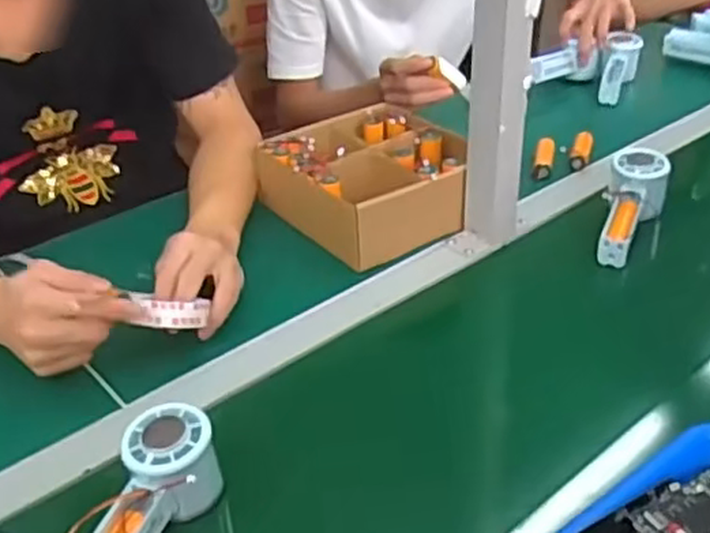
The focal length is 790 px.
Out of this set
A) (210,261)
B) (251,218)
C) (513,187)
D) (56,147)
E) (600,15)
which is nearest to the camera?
(210,261)

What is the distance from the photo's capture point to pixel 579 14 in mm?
1164

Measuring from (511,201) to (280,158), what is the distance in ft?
0.810

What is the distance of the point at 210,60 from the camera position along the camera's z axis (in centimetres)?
96.4

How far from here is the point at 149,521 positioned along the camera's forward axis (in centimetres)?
48.9

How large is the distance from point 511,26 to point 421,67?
0.354 m

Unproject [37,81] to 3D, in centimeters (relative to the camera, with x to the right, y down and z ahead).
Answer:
(-35.0, -20.4, 87.7)

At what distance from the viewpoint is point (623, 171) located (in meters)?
0.814

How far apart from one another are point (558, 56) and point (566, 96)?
8.8 cm

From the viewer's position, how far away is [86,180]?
984 mm

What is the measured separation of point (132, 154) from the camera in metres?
1.011

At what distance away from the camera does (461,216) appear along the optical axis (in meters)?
0.808

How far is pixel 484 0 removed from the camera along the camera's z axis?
2.209 feet

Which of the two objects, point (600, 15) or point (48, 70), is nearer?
point (48, 70)

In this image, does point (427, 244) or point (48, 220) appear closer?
point (427, 244)

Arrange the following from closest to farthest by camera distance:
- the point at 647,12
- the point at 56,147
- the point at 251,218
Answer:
the point at 251,218
the point at 56,147
the point at 647,12

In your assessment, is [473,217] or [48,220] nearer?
[473,217]

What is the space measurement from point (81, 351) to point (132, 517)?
19.5 cm

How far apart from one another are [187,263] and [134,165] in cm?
38.0

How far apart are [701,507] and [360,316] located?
13.31 inches

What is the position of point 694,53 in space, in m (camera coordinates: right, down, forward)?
(0.544, -0.341, 1.246)

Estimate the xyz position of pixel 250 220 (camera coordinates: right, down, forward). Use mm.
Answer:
(-114, -50, 859)

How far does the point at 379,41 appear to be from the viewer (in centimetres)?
133.3
